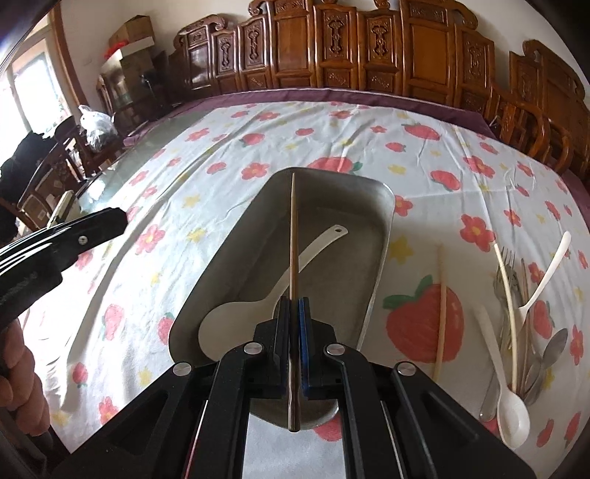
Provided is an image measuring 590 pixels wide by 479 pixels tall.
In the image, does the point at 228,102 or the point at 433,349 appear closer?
the point at 433,349

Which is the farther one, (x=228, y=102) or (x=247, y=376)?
(x=228, y=102)

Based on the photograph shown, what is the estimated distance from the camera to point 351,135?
362 millimetres

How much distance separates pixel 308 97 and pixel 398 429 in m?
1.076

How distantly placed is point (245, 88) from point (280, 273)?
1.376m

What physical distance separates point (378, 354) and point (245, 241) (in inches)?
5.89

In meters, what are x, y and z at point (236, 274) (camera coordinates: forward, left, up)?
(0.199, 0.051, -0.023)

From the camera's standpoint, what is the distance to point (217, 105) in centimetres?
101.2

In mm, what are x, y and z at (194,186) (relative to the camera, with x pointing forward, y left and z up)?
(330, 159, 99)

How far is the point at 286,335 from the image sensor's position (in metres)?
0.088

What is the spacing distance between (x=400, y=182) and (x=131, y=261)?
380 millimetres

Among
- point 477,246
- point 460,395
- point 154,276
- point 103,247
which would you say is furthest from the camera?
point 103,247

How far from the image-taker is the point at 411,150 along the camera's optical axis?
31.7 centimetres

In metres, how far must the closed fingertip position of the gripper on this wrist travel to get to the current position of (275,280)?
0.084

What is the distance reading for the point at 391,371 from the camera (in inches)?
2.69

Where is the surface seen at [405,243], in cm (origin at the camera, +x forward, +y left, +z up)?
(21.5, -11.5, 0.6)

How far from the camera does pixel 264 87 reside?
1075mm

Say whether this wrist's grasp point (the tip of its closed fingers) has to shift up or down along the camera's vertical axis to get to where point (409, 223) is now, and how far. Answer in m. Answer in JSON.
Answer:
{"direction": "up", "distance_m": 0.064}

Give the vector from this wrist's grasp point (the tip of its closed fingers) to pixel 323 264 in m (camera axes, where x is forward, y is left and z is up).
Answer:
(0.085, -0.027, 0.022)

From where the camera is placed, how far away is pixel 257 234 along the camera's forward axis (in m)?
0.217

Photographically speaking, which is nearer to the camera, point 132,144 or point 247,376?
point 247,376

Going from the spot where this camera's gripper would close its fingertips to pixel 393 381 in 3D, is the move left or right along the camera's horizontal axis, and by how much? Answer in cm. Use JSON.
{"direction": "right", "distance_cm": 3.3}

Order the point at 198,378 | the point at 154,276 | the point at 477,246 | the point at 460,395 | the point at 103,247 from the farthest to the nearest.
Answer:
the point at 103,247 → the point at 154,276 → the point at 477,246 → the point at 460,395 → the point at 198,378

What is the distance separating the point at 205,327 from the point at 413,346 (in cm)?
16.6

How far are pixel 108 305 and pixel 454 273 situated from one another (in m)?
0.407

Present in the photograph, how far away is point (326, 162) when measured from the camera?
1.032 ft

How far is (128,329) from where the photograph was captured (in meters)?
0.195
